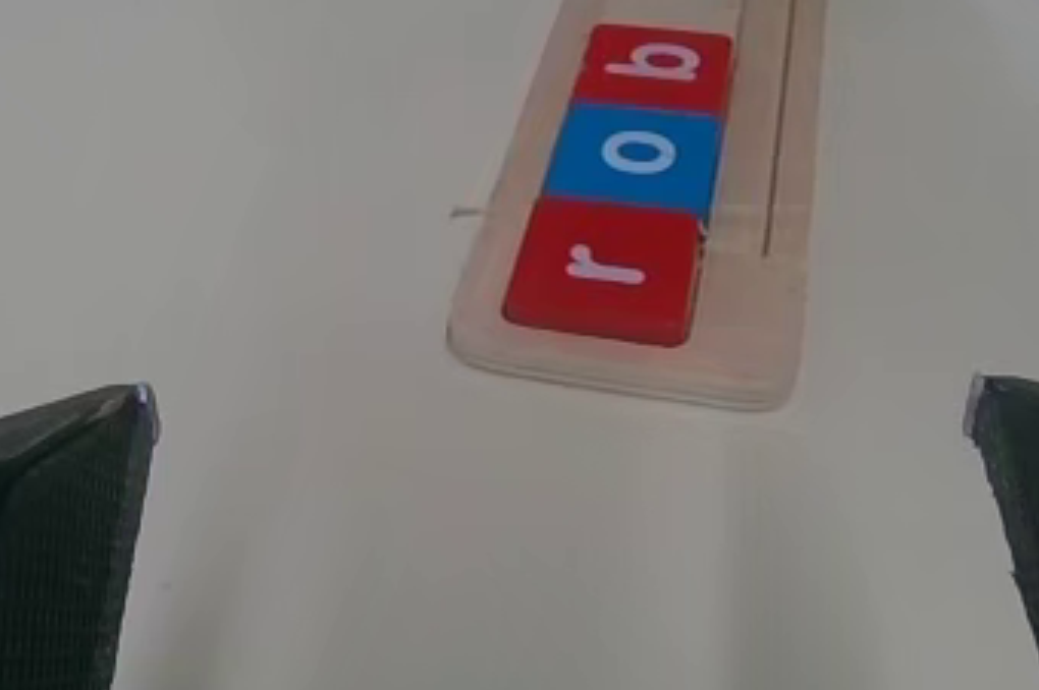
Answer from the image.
<question>Not the length, the width: how wide is the red block near (x=603, y=267)?
[1] 0.4 cm [2] 3.1 cm [3] 1.5 cm [4] 0.8 cm</question>
<answer>[2] 3.1 cm</answer>
<question>Guess how far the blue tile near (x=618, y=154) is from the lens.
[1] 10.4 cm [2] 22.8 cm</question>
<answer>[2] 22.8 cm</answer>
<question>Estimate how far from the lens the red block near (x=603, y=267) is.
[1] 9.8 cm [2] 6.8 cm [3] 20.5 cm [4] 14.2 cm</question>
<answer>[3] 20.5 cm</answer>
